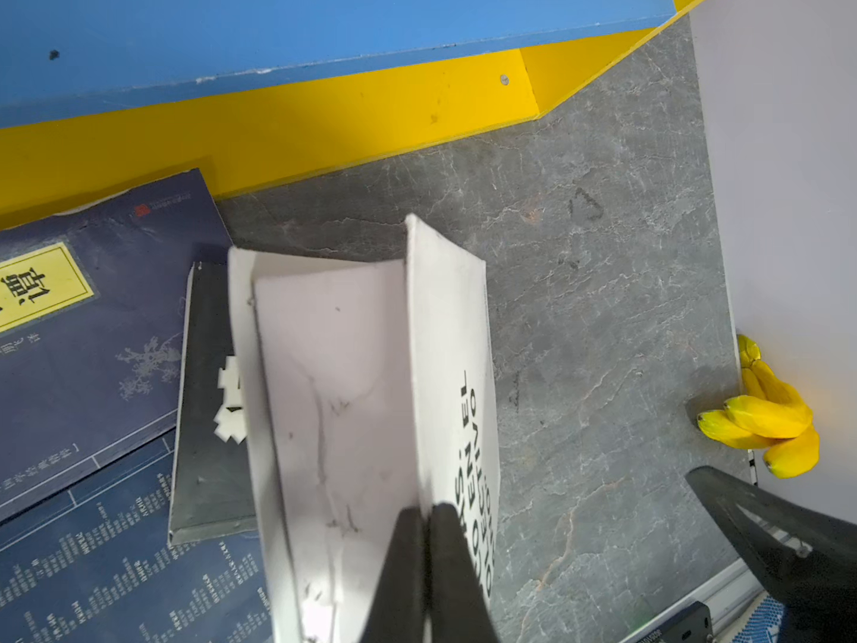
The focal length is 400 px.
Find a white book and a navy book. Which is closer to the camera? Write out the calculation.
White book: at (361, 344), depth ≈ 9.3 cm
Navy book: at (13, 336), depth ≈ 21.0 cm
Depths: 9.3 < 21.0
Answer: white book
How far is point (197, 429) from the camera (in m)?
0.226
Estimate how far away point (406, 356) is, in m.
0.090
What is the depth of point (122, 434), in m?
0.238
